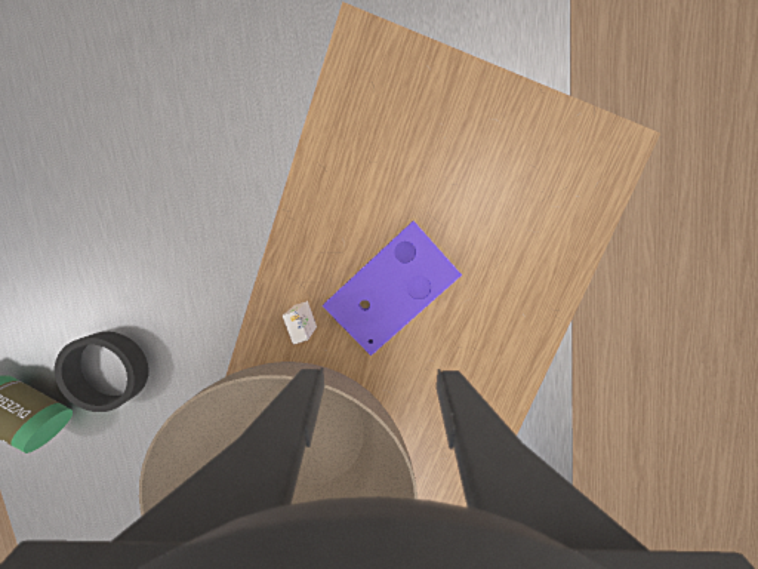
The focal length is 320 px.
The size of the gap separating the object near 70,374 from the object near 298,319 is 198 millimeters.
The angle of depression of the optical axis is 81°.
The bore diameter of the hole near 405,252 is 25 millimeters.
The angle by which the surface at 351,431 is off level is 0°.
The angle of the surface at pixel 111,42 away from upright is 90°.
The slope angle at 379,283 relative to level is 0°.
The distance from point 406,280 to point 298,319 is 127 millimeters.
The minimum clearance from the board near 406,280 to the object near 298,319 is 17 millimeters.
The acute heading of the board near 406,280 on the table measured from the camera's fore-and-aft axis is 48°.
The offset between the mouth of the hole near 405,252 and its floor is 7 millimeters.
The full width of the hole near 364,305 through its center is 13 millimeters.
